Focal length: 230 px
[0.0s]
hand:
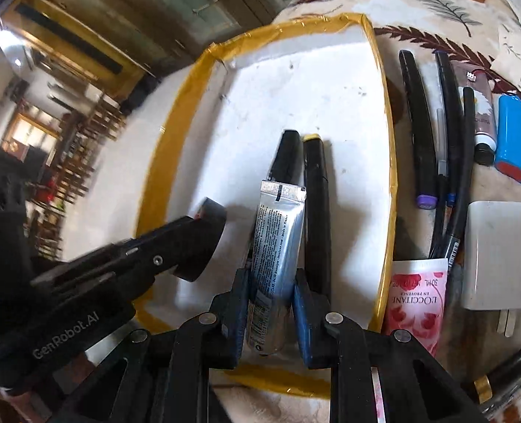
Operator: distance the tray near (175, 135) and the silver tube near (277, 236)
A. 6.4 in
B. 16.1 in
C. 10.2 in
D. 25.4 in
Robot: A
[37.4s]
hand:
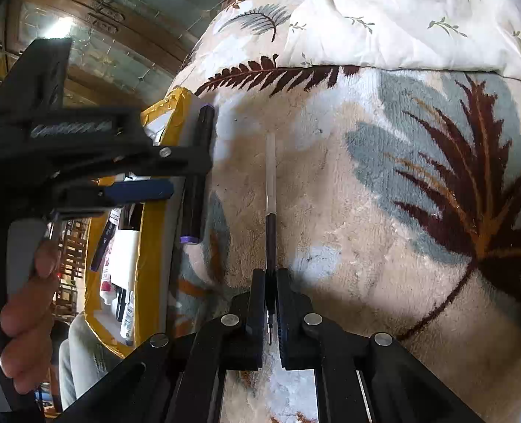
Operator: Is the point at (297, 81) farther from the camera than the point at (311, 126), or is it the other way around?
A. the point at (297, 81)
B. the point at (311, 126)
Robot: A
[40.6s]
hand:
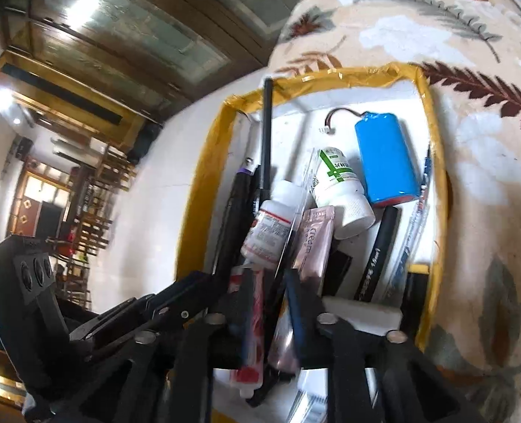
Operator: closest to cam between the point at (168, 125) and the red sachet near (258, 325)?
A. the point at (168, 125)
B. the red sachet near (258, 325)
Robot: B
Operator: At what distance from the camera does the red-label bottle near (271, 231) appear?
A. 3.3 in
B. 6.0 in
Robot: B
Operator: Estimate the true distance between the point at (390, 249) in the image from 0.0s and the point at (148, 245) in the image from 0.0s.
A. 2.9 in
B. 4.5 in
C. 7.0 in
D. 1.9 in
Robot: B
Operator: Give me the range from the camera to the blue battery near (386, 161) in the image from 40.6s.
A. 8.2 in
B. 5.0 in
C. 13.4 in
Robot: B
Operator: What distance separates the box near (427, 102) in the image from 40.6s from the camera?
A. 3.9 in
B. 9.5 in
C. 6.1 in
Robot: A
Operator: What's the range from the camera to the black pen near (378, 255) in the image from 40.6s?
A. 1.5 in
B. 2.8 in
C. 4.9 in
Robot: C
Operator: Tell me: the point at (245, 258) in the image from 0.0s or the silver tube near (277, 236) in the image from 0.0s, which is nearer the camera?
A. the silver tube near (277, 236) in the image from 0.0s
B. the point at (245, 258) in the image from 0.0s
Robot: A
